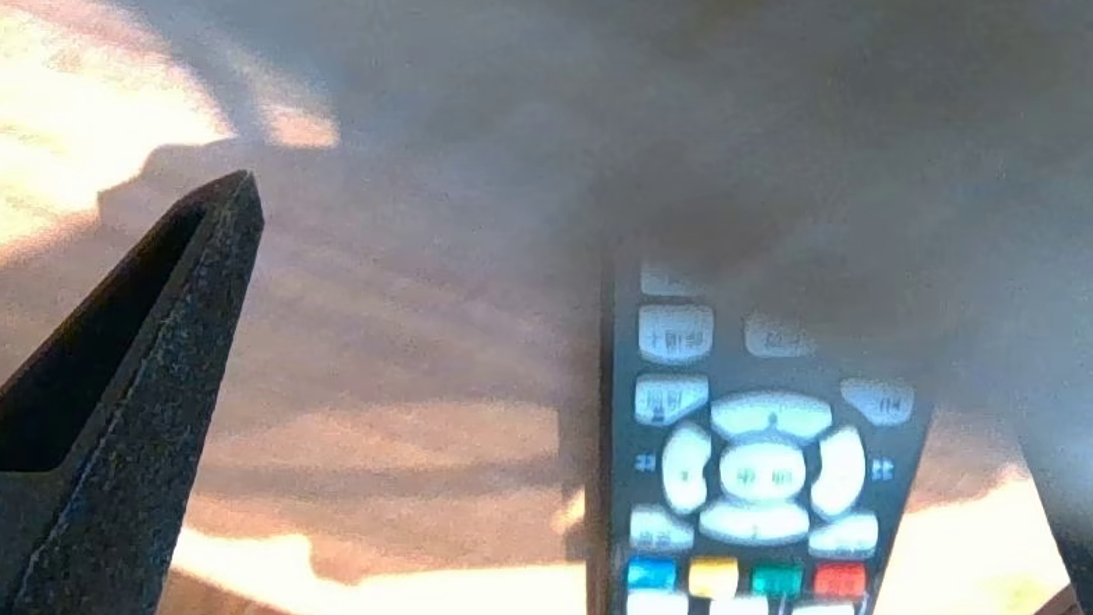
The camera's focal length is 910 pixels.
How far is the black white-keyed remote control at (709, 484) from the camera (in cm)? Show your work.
Actual size: about 4.9 cm
Endpoints: (603, 479), (906, 494)
Apparent size = sqrt((906 - 603)^2 + (494 - 479)^2) = 303 px
Depth = focal length * actual size / apparent size = 910 * 4.9 / 303 = 14.7 cm
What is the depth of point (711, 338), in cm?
14.0
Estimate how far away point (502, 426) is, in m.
0.160
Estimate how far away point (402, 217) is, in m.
0.139
